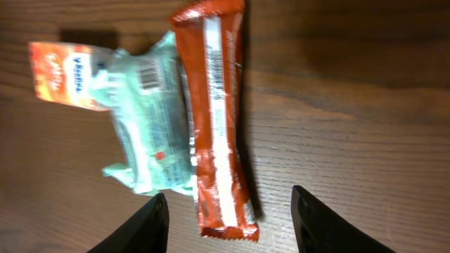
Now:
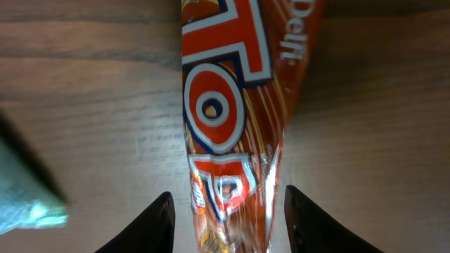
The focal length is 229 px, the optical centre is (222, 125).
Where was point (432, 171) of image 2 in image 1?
out of view
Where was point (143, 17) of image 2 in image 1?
[303, 73]
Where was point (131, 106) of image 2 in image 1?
[277, 125]
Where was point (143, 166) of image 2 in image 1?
[269, 169]
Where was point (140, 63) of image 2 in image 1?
[293, 99]
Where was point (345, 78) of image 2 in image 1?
[446, 132]
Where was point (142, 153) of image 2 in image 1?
[272, 159]
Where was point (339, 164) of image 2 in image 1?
[435, 204]
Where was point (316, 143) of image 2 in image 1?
[414, 181]
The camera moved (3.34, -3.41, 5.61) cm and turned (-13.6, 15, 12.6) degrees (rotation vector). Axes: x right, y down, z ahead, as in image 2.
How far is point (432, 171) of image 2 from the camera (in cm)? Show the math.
Same point in image 1: out of view, so can't triangulate
Depth ≈ 11.9 cm
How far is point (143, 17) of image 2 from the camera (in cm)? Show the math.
Same point in image 1: (303, 73)
Lens distortion: small
With the camera's turn undone = (303, 73) rotated by (13.6, -15, -12.6) degrees = (225, 5)
Disparity in x = 225 - 143 = 82 px
Pixels from centre = 225 - 222 = 3 px
Depth = (focal length · move right - pixels from centre · move ahead) / disparity = (229 · 3.34 - 3 · 5.61) / 82 = (764.86 - 16.83) / 82 = 748.03 / 82 = 9.1 cm
